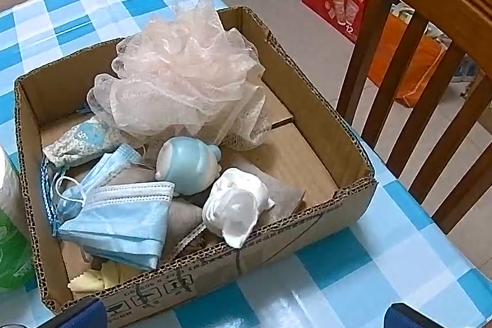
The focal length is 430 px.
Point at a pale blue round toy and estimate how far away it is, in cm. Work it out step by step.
Position in the image: (183, 159)
Edges: (157, 155), (217, 177)
Size in the image = √((217 - 157)² + (177 - 155)²) = 64 px
Physical size ≈ 4.9 cm
Distance = focal length × physical size / size in the image = 430 × 4.9 / 64 = 32.9 cm
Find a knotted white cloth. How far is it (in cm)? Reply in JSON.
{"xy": [235, 206], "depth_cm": 27.8}
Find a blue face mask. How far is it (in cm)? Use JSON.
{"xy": [121, 222], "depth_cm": 27.5}
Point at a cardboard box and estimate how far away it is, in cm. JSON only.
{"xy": [321, 153], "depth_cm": 37.9}
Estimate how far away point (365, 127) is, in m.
0.829
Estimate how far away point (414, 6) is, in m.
0.603
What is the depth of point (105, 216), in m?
0.280
